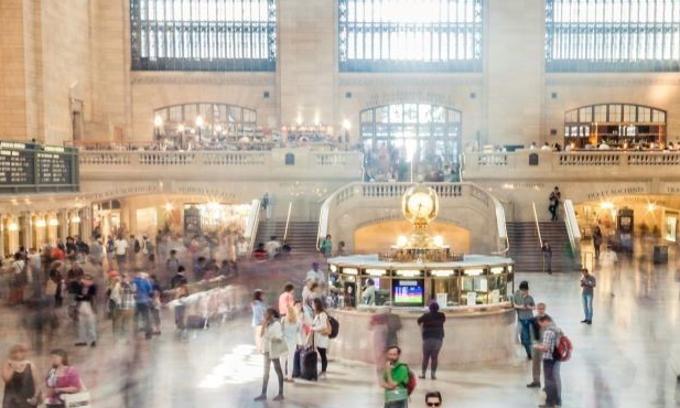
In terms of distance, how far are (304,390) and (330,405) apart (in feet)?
3.28

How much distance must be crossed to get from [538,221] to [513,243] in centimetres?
270

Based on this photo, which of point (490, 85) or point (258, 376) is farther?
point (490, 85)

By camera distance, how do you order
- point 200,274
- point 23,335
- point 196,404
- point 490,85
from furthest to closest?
1. point 490,85
2. point 200,274
3. point 23,335
4. point 196,404

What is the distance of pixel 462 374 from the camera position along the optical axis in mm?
15462

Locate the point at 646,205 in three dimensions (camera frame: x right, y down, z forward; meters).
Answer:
(15.38, 0.06, 47.51)

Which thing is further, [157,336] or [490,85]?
[490,85]

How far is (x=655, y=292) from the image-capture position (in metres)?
25.7

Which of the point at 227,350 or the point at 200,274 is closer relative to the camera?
the point at 227,350

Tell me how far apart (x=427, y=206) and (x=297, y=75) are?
3011 centimetres

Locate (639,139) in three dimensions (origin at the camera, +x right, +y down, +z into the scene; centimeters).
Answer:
(1508, -327, 4776)

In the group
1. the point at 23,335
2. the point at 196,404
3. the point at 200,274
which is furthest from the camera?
the point at 200,274

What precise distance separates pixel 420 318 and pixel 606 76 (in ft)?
117

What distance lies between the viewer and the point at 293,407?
524 inches

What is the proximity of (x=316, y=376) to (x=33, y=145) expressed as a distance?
2274cm

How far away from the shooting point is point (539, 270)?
31.7 metres

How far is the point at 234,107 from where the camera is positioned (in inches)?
1941

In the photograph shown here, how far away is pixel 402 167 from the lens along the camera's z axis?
40635 millimetres

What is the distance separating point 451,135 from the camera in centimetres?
4863

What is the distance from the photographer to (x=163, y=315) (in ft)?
74.4

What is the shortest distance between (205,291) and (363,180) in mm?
16125

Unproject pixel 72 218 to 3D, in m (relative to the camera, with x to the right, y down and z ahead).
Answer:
(-10.35, 0.60, 38.56)

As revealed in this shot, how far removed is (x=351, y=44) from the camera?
48.4 m
